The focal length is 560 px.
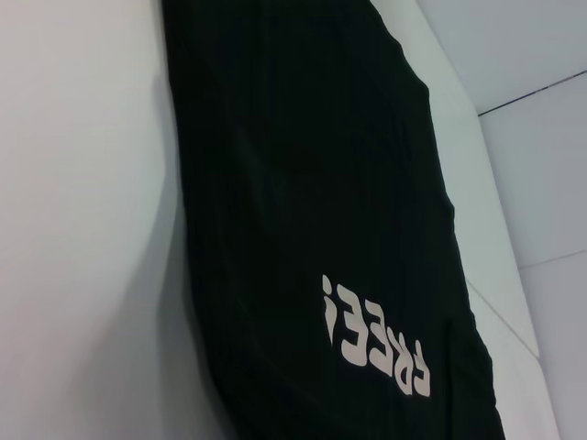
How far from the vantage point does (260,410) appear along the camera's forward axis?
0.257 m

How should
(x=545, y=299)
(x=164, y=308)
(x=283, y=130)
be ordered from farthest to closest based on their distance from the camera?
1. (x=545, y=299)
2. (x=283, y=130)
3. (x=164, y=308)

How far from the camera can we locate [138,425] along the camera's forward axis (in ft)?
0.673

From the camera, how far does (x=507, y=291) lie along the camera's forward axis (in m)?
0.896

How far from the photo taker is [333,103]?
1.566 feet

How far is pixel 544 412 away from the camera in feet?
2.792

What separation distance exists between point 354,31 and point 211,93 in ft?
1.089

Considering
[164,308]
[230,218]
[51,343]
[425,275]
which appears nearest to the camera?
[51,343]

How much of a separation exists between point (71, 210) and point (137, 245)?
0.107 ft

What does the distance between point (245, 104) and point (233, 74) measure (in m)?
0.020

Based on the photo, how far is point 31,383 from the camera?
6.91 inches

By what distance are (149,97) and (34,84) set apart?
0.066 meters

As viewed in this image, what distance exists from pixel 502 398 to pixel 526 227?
51.6cm

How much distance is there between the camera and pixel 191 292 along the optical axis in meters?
0.252

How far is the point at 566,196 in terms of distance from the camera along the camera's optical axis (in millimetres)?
1074

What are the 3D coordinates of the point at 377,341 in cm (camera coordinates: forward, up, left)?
(40.4, -8.5, -6.5)

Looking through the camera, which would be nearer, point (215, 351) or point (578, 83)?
point (215, 351)

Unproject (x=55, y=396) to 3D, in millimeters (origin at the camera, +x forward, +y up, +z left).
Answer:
(181, -55, 74)

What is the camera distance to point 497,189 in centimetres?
115.6

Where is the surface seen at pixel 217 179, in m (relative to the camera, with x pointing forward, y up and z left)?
(0.279, 0.022, 0.035)

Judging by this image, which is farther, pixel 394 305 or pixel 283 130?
pixel 394 305

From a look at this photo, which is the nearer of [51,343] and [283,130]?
[51,343]

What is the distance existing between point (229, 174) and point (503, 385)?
55.2 cm
